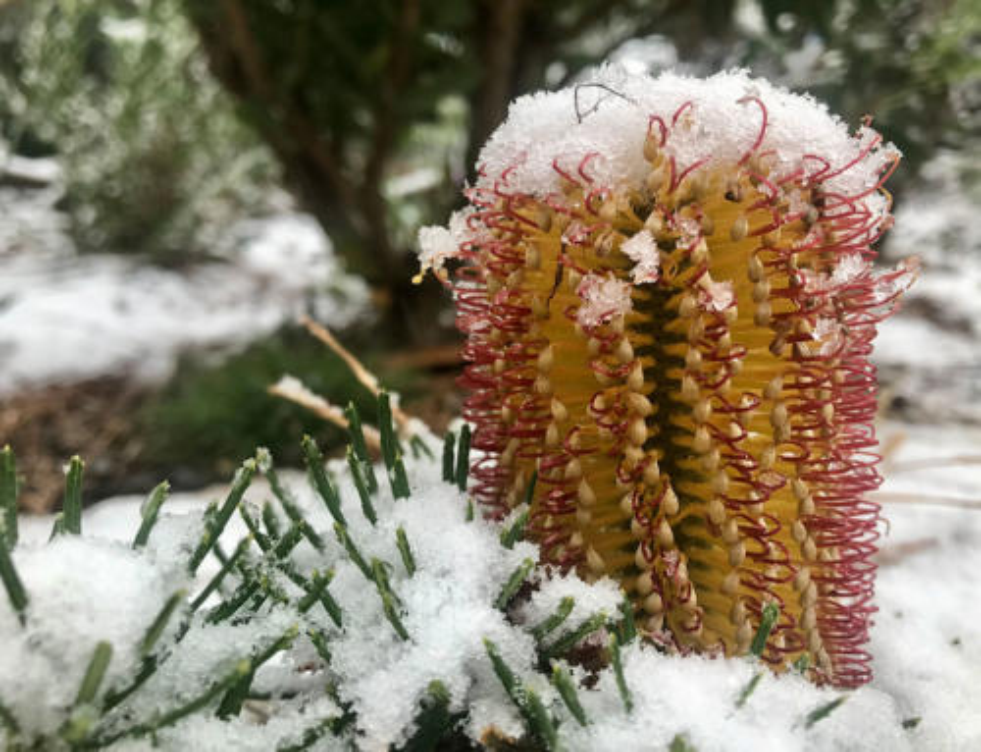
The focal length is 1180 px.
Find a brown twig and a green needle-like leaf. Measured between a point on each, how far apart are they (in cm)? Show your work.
Brown twig: at (354, 368), depth ≈ 23.3 cm
Green needle-like leaf: at (222, 513), depth ≈ 16.0 cm
Offset across the image ≈ 2.2 cm
Depth offset = 23.3 - 16.0 = 7.3 cm
Total distance = √(offset across the image² + depth offset²) = √(2.2² + 7.3²) = 7.6 cm
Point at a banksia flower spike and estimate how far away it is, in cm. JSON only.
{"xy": [685, 354], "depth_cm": 17.4}
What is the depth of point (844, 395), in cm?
18.3
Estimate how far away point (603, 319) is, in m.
0.17
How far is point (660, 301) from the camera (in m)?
0.18
